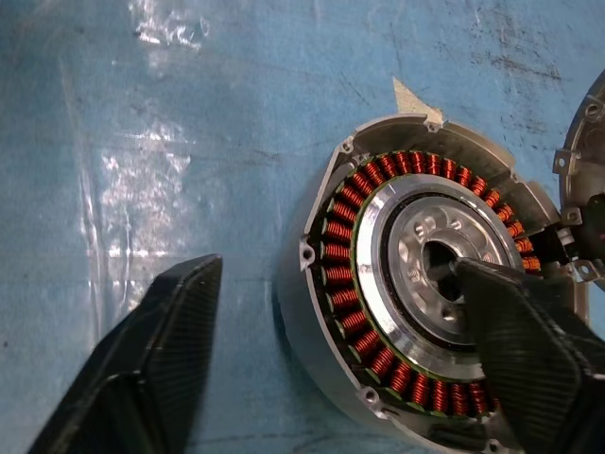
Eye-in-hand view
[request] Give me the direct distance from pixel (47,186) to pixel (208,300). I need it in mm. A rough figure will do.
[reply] 57 mm.
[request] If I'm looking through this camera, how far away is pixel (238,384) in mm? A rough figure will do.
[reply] 101 mm.
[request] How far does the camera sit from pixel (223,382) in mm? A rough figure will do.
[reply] 99 mm.
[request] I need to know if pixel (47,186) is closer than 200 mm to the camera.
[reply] Yes.
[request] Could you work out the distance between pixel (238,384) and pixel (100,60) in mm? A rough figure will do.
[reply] 111 mm.
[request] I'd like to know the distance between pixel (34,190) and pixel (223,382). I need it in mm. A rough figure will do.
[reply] 73 mm.
